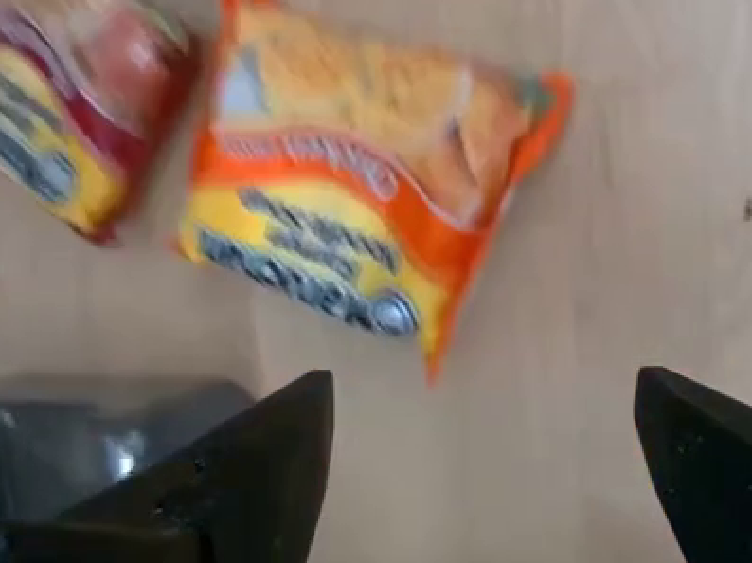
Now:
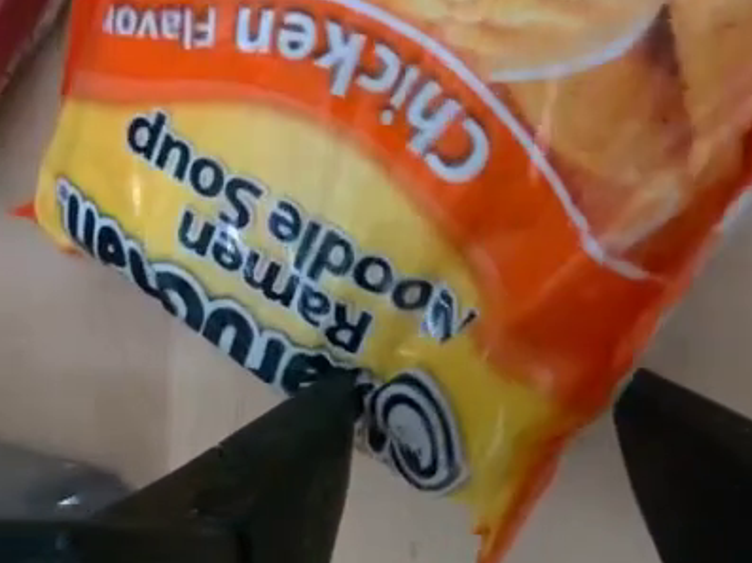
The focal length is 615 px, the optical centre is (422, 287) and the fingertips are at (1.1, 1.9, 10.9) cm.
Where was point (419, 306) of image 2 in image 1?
[381, 258]
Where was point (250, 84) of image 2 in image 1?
[293, 168]
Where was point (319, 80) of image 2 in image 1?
[324, 163]
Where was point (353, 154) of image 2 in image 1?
[343, 193]
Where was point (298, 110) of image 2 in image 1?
[316, 177]
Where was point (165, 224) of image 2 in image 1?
[261, 238]
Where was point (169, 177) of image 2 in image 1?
[262, 215]
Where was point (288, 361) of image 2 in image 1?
[321, 290]
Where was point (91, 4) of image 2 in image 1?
[205, 142]
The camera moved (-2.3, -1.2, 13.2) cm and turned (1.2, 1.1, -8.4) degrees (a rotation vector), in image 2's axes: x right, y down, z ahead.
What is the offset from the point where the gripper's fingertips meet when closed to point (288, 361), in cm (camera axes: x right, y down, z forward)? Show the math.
Same point in image 1: (321, 290)
Lens distortion: small
Without the rotation = (321, 290) rotated by (-1.2, -1.1, 8.4) degrees = (309, 287)
Disparity in y = 287 - 361 = -74 px
Pixels from centre = 287 - 287 = 0 px
Depth = (focal length * move down - pixels from centre * move ahead) / disparity = (615 * (-1.2) - 0 * 13.2) / (-74) = (-738 - 0) / (-74) = -738 / (-74) = 10.0 cm
Right of the camera = (x - centre x) * depth / focal length = (288 - 422) * 10.0 / 615 = -2.2 cm
Down from the camera = (y - centre y) * depth / focal length = (361 - 287) * 10.0 / 615 = 1.2 cm
From the fingertips = (right, down, depth) - fingertips = (-2.2, 1.2, 10.0) - (1.1, 1.9, 10.9) = (-3.3, -0.7, -0.9) cm
If I closed now, would that point be between the fingertips? maybe
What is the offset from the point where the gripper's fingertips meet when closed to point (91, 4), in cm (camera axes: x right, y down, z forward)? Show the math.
Same point in image 1: (205, 142)
Lens distortion: small
Without the rotation = (205, 142) rotated by (-1.2, -1.1, 8.4) degrees = (216, 124)
Disparity in x = 216 - 91 = 125 px
Pixels from centre = 216 - 422 = -206 px
Depth = (focal length * move right - pixels from centre * move ahead) / disparity = (615 * (-2.3) - (-206) * 13.2) / 125 = (-1414.5 - (-2719.2)) / 125 = 1304.7 / 125 = 10.4 cm
Right of the camera = (x - centre x) * depth / focal length = (91 - 422) * 10.4 / 615 = -5.6 cm
Down from the camera = (y - centre y) * depth / focal length = (4 - 287) * 10.4 / 615 = -4.8 cm
From the fingertips = (right, down, depth) - fingertips = (-5.6, -4.8, 10.4) - (1.1, 1.9, 10.9) = (-6.7, -6.7, -0.5) cm
If I closed now, would that point be between the fingertips? no
